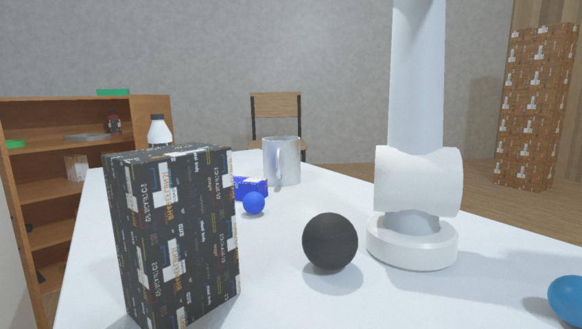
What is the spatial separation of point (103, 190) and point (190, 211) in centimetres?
55.8

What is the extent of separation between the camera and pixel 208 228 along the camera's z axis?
278 mm

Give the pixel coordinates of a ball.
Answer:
(253,203)

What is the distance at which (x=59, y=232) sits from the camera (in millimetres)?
1410

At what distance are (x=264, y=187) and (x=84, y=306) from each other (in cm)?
35.5

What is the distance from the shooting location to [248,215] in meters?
0.529

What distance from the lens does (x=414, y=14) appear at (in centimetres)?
37.6

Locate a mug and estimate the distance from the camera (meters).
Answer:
(286,158), 0.677 meters

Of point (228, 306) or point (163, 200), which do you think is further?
point (228, 306)

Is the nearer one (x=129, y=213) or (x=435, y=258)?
(x=129, y=213)

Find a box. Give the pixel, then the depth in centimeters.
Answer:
(173,231), 25.2 centimeters

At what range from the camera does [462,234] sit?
0.439m

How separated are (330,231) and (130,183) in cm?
20.2

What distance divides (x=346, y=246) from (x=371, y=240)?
67mm

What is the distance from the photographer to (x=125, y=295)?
0.934ft

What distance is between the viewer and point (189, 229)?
263 millimetres

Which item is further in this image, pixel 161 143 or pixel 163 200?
pixel 161 143

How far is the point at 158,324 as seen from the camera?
0.252 metres

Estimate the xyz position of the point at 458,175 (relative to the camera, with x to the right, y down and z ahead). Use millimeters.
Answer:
(182, 12, 328)

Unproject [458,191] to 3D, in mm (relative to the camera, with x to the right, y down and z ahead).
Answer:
(182, 29, 328)
